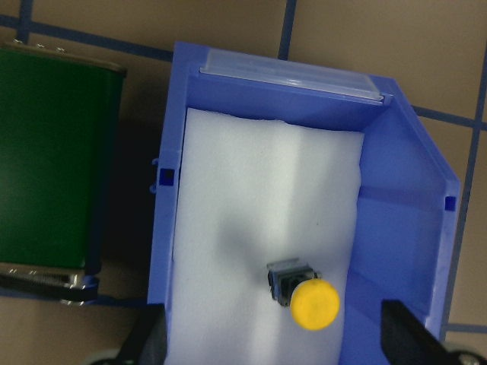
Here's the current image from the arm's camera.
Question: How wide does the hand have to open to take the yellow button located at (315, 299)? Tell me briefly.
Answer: The yellow button located at (315, 299): about 3.7cm.

